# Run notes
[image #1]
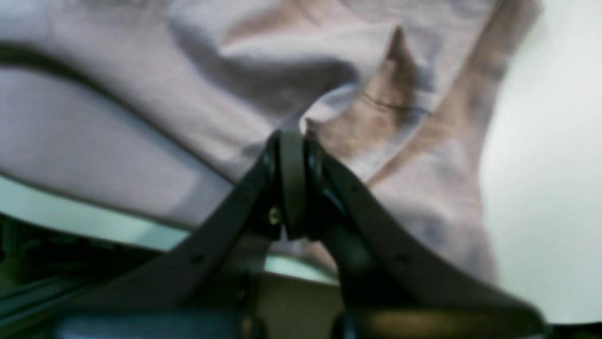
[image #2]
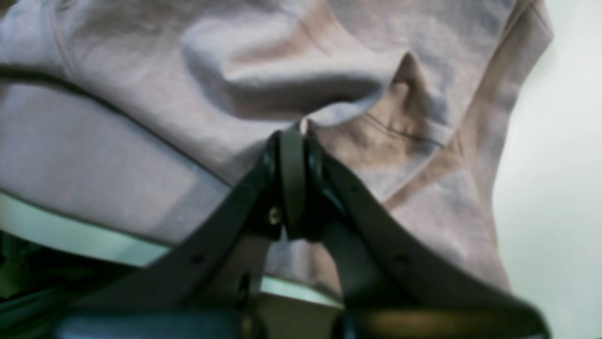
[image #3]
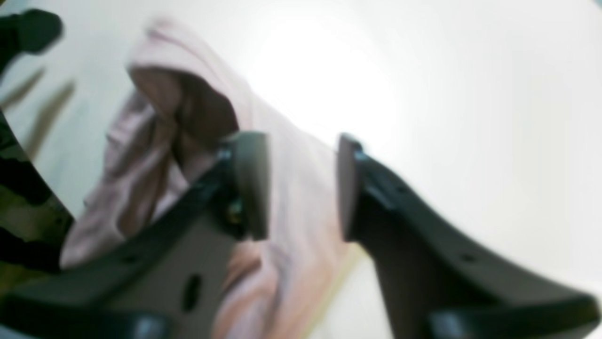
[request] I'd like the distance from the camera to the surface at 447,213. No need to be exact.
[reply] about 8 inches
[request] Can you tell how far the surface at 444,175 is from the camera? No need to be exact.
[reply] about 9 inches
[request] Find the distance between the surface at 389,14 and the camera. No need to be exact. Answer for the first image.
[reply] about 5 inches
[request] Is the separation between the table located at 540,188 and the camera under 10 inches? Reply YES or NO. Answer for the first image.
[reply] YES
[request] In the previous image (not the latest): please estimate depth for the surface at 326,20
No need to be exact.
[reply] about 5 inches
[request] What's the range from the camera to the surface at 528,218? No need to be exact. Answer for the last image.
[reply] about 8 inches
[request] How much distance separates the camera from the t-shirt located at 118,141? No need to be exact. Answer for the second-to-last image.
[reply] about 5 inches
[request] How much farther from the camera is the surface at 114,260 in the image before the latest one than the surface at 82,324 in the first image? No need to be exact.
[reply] 4 inches
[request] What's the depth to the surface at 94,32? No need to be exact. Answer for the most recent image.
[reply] about 11 inches
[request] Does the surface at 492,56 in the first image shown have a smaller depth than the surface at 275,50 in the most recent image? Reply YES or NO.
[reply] YES
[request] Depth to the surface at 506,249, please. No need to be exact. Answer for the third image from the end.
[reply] about 5 inches
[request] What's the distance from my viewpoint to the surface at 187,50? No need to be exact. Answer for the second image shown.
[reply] about 5 inches
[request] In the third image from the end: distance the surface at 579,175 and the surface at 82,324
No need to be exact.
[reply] about 8 inches
